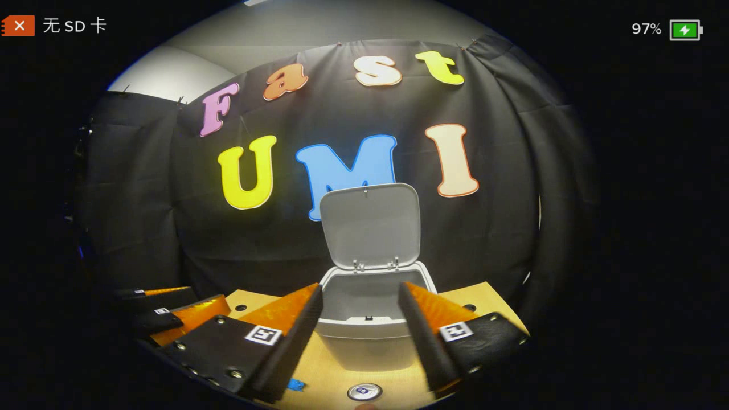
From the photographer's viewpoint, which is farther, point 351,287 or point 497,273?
point 497,273

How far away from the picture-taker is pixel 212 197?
1.870 feet

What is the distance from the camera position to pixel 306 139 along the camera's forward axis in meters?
0.572

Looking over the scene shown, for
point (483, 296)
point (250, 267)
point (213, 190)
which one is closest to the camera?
point (483, 296)

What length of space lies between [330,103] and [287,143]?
225 mm

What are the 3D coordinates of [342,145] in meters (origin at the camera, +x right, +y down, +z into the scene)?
(-0.070, -0.244, 0.576)

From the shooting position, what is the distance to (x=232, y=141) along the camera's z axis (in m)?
0.549

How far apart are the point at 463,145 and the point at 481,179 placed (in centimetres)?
16.1

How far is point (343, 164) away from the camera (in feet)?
1.913

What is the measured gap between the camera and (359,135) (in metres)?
0.570

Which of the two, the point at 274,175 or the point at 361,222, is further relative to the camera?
the point at 274,175

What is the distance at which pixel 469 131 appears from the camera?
1.803 ft

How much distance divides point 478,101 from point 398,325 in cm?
87.8

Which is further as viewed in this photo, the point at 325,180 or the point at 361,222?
the point at 325,180

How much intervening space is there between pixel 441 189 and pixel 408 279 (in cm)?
38.2

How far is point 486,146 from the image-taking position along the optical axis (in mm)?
550

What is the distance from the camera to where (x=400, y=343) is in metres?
0.201

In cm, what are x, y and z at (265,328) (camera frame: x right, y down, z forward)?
(-5.3, 7.3, 6.7)

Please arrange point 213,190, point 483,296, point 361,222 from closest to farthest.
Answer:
point 361,222 < point 483,296 < point 213,190

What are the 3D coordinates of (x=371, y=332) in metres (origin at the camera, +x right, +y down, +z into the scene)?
(0.011, 0.190, 0.194)

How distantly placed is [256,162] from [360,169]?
39.2 cm

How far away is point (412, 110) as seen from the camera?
55.1cm

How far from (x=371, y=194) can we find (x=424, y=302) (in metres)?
0.246
